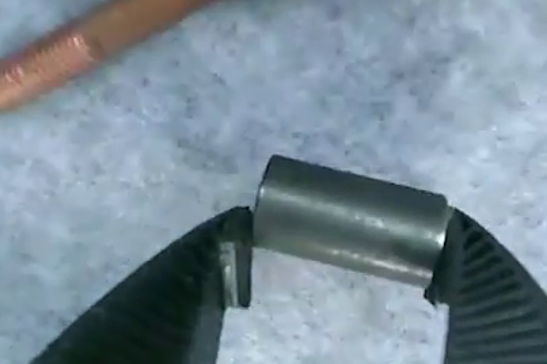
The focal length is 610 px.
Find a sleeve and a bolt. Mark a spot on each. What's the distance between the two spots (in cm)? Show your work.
Sleeve: at (350, 220), depth ~ 11.0 cm
Bolt: at (148, 7), depth ~ 11.1 cm
Offset across the image ~ 5.3 cm
Depth offset = 11.1 - 11.0 = 0.1 cm
Straight-line distance = sqrt(offset across the image**2 + depth offset**2) = sqrt(5.3**2 + 0.1**2) = 5.3 cm
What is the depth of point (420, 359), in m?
0.154
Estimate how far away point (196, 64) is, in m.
0.126
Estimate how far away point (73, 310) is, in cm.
14.9
